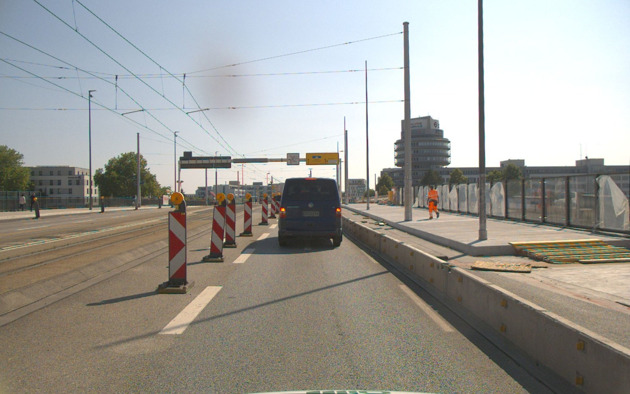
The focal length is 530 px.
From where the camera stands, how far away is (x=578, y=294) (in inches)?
350

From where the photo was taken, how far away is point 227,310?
7.07 m

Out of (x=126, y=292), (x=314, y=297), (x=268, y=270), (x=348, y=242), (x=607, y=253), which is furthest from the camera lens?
(x=348, y=242)

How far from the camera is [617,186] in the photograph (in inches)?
662

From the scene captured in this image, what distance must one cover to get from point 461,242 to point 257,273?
772 cm

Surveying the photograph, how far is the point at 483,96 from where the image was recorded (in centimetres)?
1597

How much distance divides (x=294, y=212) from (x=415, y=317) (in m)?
8.44

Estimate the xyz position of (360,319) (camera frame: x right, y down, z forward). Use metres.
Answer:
(0.49, 1.47, 6.47)

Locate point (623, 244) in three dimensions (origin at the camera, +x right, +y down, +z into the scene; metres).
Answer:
(8.31, 1.33, 14.50)

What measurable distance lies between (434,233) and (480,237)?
2.91 metres

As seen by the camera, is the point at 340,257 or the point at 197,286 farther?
the point at 340,257

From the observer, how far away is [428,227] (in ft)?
70.6

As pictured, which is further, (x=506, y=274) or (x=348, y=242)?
(x=348, y=242)

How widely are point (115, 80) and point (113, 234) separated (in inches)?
450

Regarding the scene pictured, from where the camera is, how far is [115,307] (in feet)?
23.4

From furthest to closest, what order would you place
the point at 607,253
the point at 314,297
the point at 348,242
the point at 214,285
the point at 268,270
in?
1. the point at 348,242
2. the point at 607,253
3. the point at 268,270
4. the point at 214,285
5. the point at 314,297

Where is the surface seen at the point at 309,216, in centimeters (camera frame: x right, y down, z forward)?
(-30, 60, 1477)

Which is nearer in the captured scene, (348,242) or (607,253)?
(607,253)

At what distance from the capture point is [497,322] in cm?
580

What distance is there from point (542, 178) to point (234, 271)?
51.6 ft

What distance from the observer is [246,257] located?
12.8m

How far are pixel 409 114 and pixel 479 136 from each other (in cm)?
1146

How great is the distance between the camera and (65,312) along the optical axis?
6776 mm
